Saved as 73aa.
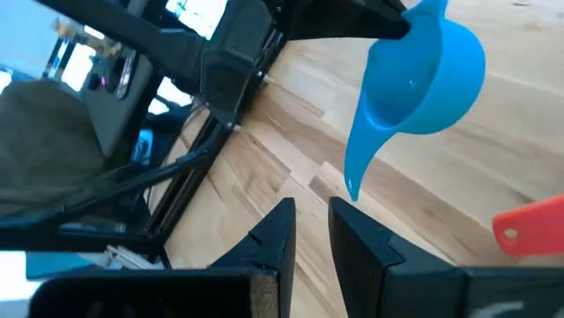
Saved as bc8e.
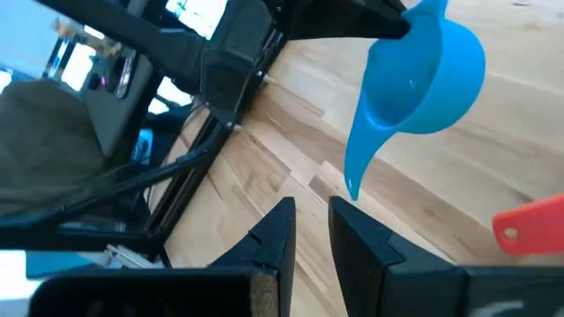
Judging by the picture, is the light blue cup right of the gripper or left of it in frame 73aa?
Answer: Right
